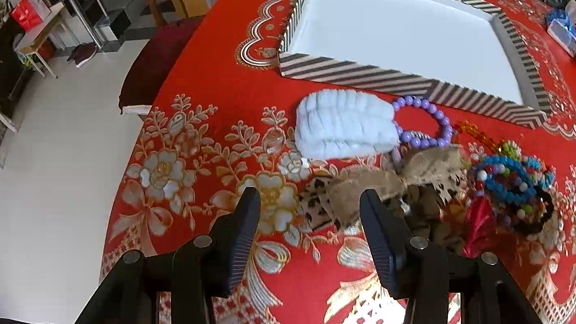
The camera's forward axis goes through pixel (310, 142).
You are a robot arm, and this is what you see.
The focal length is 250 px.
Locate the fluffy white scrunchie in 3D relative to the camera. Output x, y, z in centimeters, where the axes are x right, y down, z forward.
(2.1, -0.9, 17.9)
